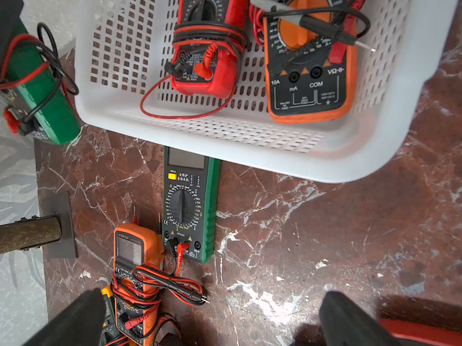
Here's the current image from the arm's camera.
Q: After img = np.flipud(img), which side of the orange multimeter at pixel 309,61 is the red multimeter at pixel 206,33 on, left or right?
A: left
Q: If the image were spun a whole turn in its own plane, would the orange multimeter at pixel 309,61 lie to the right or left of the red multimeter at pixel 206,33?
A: right
